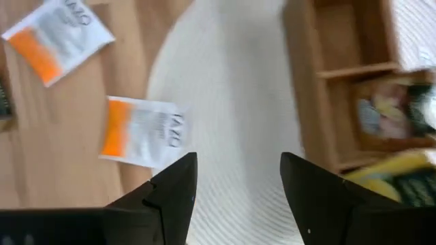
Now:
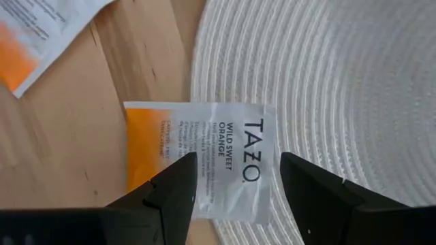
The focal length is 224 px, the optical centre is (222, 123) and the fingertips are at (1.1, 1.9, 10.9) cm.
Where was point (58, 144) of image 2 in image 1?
[65, 117]
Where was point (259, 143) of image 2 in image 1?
[181, 126]
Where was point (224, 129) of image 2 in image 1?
[161, 116]
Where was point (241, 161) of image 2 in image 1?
[169, 134]
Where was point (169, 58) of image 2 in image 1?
[137, 75]
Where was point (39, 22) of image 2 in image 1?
[68, 48]
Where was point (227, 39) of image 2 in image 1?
[170, 69]
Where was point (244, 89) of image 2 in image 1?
[174, 94]
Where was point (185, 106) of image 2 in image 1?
[142, 102]
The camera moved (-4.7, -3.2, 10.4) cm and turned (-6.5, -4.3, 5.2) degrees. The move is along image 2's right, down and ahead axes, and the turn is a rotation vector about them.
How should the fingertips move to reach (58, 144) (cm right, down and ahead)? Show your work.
Same point in image 1: (65, 117)
Lens distortion: small
With the camera's turn undone = (65, 117) rotated by (6.5, 4.3, -5.2) degrees = (87, 105)
Parallax in y = 105 - 144 = -39 px
Pixels from centre = 105 - 123 = -18 px
Depth = (focal length × move down - pixels from centre × move ahead) / parallax = (224 × (-3.2) - (-18) × 10.4) / (-39) = (-716.8 - (-187.2)) / (-39) = -529.6 / (-39) = 13.6 cm
Right of the camera ≈ -10.2 cm
Down from the camera ≈ 1.3 cm
From the fingertips = (right, down, depth) - fingertips = (-10.2, 1.3, 13.6) - (1.1, 1.9, 10.9) = (-11.3, -0.6, 2.7) cm
Would the fingertips close on that exact spot? no
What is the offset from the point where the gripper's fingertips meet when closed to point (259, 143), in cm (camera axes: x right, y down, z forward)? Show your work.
Same point in image 1: (181, 126)
Lens distortion: small
With the camera's turn undone = (181, 126) rotated by (6.5, 4.3, -5.2) degrees = (197, 104)
Parallax in x = 197 - 259 = -62 px
Pixels from centre = 197 - 222 = -25 px
Depth = (focal length × move right - pixels from centre × move ahead) / parallax = (224 × (-4.7) - (-25) × 10.4) / (-62) = (-1052.8 - (-260)) / (-62) = -792.8 / (-62) = 12.8 cm
Right of the camera = (x - centre x) × depth / focal length = (259 - 222) × 12.8 / 224 = 2.1 cm
Down from the camera = (y - centre y) × depth / focal length = (143 - 123) × 12.8 / 224 = 1.1 cm
From the fingertips = (right, down, depth) - fingertips = (2.1, 1.1, 12.8) - (1.1, 1.9, 10.9) = (1.0, -0.8, 1.9) cm
Would the fingertips close on that exact spot? no
